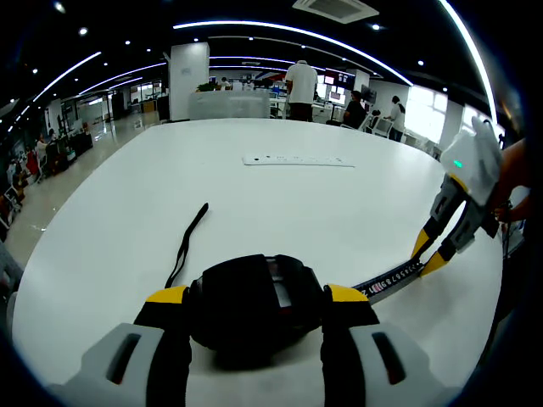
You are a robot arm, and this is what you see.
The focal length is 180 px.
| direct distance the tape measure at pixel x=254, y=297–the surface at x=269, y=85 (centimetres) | 632.9 |
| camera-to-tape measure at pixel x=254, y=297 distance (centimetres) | 7.6 |
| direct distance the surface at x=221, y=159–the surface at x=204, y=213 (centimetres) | 20.1 |
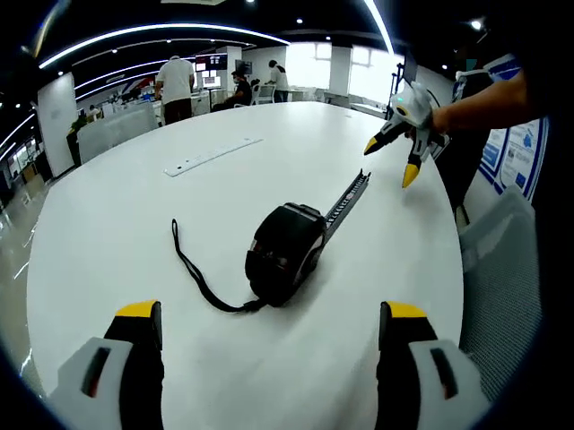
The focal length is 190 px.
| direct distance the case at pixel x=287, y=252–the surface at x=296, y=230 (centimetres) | 1.7 |
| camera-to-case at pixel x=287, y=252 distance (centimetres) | 13.8 |
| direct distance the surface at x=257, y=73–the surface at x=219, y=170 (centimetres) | 707.9 |
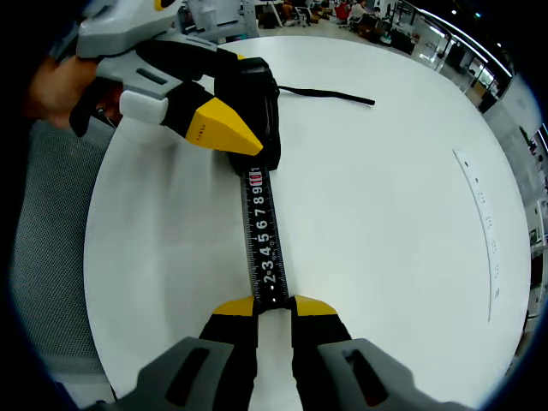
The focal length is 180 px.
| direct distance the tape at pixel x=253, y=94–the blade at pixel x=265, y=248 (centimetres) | 10.6 |
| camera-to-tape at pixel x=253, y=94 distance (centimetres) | 10.4 |
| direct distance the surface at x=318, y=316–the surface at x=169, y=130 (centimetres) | 25.4 |
